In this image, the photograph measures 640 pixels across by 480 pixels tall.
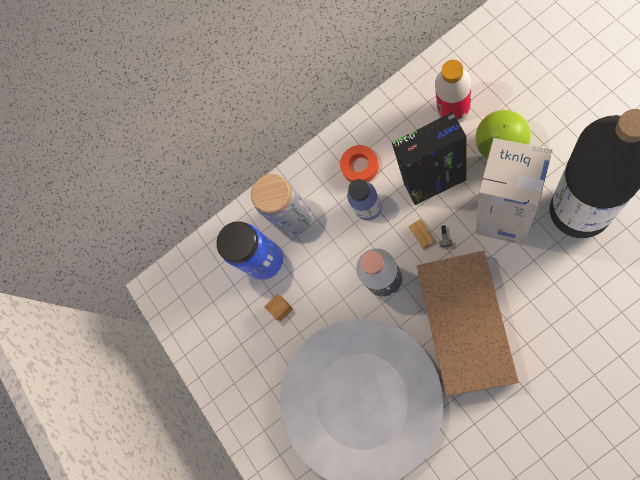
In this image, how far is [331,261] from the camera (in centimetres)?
98.4

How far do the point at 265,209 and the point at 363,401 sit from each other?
0.318 meters

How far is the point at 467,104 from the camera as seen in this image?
94.5 cm

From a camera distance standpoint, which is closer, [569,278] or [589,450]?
[589,450]

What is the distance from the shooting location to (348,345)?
93.9cm

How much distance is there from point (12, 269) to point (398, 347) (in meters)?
1.377

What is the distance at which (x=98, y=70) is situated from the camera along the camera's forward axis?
1935mm

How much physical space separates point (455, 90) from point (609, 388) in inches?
18.41

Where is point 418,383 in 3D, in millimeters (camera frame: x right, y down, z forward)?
(143, 208, 901)

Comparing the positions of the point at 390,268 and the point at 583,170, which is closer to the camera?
the point at 583,170

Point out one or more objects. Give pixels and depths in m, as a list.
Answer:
- block (421,234): 0.951 m
- bottle (364,199): 0.908 m

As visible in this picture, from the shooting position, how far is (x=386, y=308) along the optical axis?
948 mm

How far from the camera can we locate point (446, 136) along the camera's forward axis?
0.805 metres

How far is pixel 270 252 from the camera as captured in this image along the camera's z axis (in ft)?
3.058

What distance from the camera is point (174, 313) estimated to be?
1024 millimetres

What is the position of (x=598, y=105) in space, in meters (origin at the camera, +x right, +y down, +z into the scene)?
(0.425, -0.205, 0.948)

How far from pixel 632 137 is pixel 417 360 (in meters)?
0.432

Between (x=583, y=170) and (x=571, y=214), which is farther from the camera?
(x=571, y=214)
